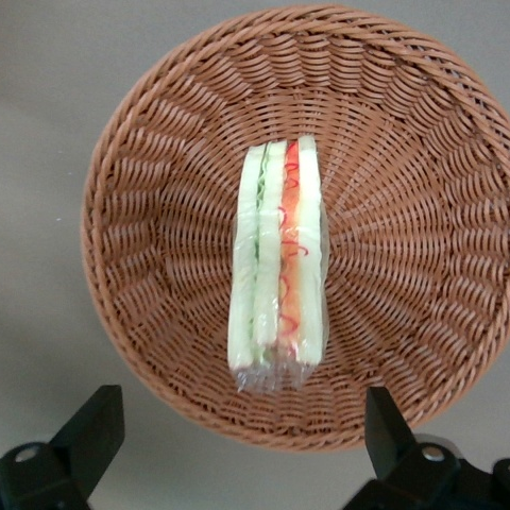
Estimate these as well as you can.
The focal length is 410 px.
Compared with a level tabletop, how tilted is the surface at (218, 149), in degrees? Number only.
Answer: 6
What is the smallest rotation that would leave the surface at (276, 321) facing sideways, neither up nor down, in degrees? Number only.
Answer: 53
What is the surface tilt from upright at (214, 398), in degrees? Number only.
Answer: 31
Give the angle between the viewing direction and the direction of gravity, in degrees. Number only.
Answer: 15
